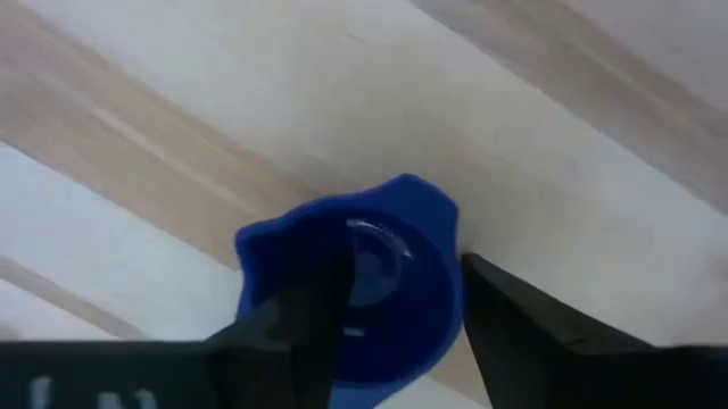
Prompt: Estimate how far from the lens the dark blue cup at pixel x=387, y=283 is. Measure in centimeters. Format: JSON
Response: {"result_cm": 11}

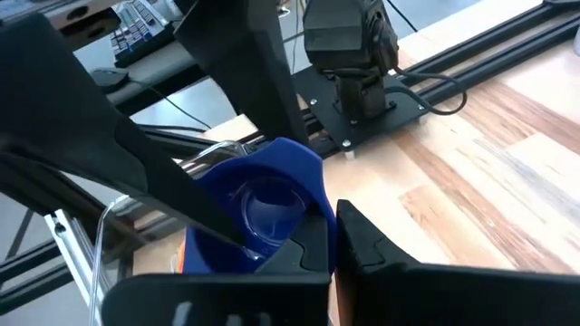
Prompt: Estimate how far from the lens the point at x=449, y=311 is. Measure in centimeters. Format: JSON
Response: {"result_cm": 3}

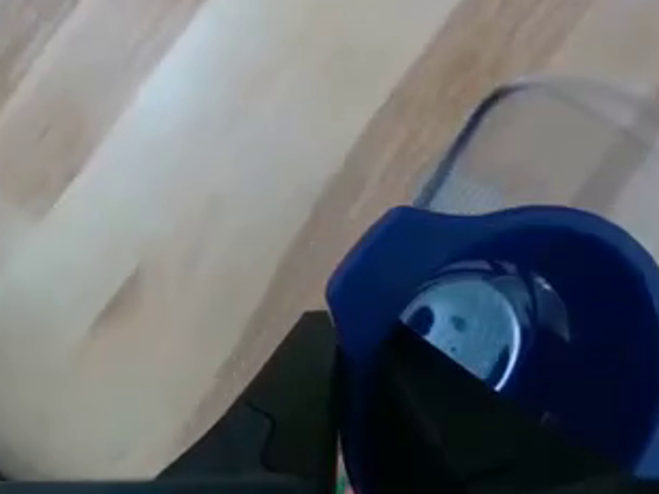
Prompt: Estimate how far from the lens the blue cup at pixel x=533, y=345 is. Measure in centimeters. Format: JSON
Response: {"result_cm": 12}

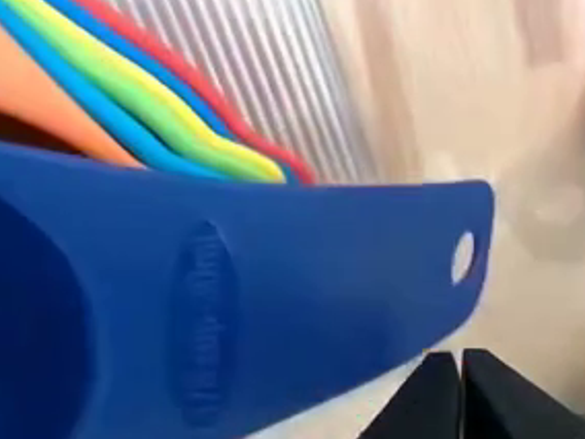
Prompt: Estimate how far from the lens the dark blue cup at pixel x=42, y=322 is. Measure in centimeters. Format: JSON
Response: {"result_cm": 8}

